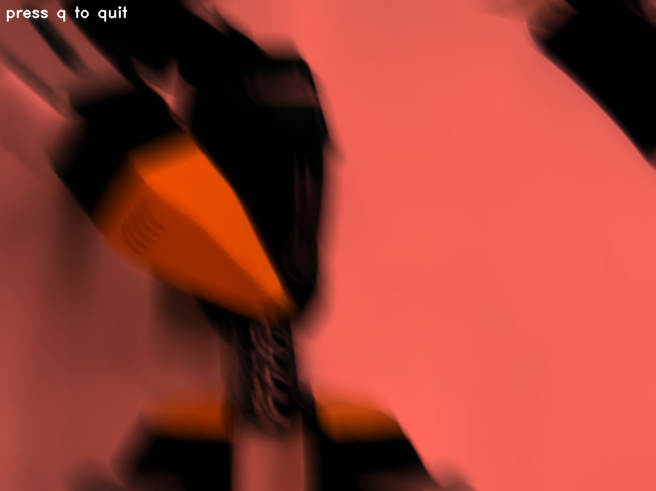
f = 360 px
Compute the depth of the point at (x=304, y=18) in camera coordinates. About 11.9 inches
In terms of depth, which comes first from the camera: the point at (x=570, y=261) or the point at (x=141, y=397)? The point at (x=141, y=397)
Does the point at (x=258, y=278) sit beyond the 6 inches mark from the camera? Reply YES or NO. NO
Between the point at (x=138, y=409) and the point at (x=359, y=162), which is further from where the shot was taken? The point at (x=359, y=162)
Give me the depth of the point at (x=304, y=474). About 4.4 inches
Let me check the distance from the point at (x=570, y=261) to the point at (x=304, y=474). About 6.9 inches
